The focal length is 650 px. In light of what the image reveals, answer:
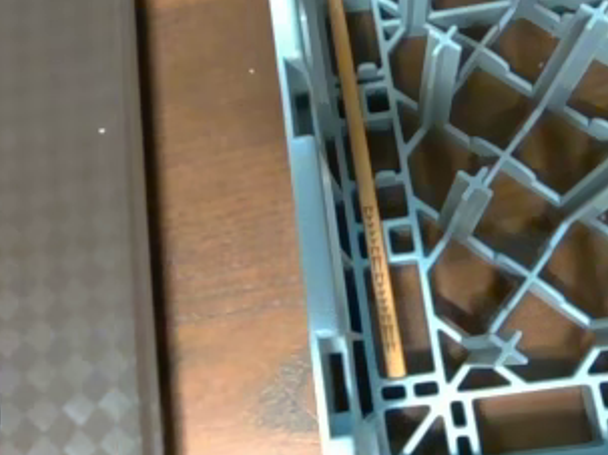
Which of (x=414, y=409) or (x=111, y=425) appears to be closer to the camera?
(x=414, y=409)

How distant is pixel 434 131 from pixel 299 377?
130mm

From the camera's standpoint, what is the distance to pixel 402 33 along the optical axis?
0.308 metres

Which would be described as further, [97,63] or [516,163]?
[97,63]

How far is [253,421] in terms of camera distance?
302 millimetres

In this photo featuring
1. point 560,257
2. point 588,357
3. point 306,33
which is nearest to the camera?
point 306,33

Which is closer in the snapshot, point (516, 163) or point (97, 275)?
point (516, 163)

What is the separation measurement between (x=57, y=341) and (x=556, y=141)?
25.6cm

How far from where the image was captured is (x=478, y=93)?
0.313m

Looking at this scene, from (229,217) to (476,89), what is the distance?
136 mm

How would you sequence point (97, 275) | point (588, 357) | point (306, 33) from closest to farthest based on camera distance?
1. point (306, 33)
2. point (588, 357)
3. point (97, 275)

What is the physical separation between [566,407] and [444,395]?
0.055m

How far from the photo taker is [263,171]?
0.323 metres

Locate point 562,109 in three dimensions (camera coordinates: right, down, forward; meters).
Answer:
(0.117, -0.054, 0.291)

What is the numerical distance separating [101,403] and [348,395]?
14.9 cm

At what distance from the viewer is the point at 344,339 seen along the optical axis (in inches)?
8.19

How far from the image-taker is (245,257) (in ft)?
1.037

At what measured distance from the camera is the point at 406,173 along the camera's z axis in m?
0.296

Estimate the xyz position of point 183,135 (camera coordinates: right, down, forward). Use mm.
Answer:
(-62, -48, 332)

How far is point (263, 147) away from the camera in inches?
12.80

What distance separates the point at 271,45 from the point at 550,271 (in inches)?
6.95

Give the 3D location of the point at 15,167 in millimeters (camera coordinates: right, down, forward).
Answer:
(-151, -32, 338)

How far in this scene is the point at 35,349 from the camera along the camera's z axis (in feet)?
1.043
